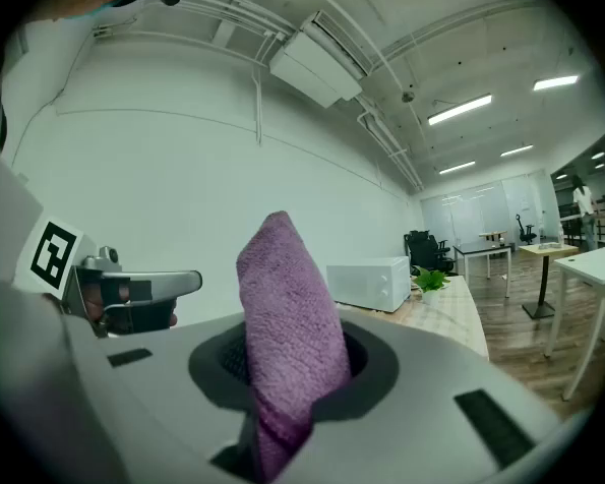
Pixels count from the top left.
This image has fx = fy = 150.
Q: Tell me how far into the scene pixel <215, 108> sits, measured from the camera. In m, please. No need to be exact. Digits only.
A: 0.8
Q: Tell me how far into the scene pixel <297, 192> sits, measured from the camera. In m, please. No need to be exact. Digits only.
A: 1.3
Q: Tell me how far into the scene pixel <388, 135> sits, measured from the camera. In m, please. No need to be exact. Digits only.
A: 2.0
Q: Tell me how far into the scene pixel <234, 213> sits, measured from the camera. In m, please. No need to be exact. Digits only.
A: 0.9
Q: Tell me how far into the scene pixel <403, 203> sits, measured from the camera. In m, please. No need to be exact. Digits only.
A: 3.8
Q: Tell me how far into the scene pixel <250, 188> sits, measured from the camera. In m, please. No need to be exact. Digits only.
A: 1.0
